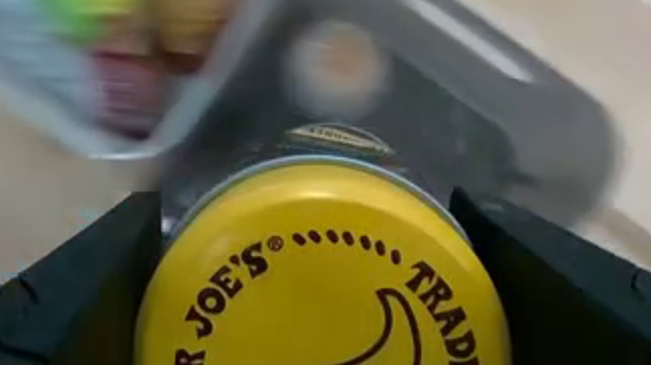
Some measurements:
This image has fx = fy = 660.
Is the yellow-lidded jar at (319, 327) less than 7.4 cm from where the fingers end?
Yes
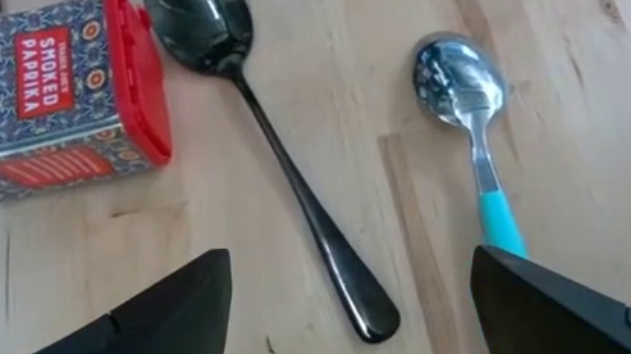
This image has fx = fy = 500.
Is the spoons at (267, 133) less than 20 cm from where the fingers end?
Yes
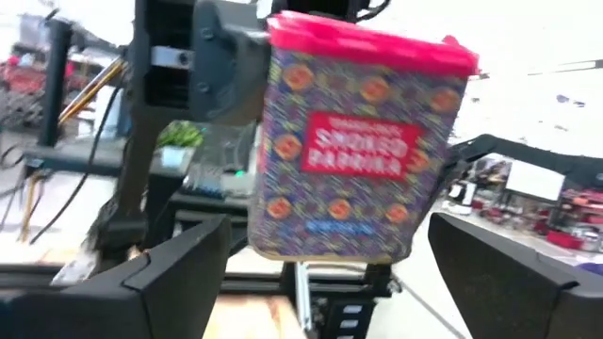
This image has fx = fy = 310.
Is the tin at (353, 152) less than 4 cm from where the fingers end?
Yes
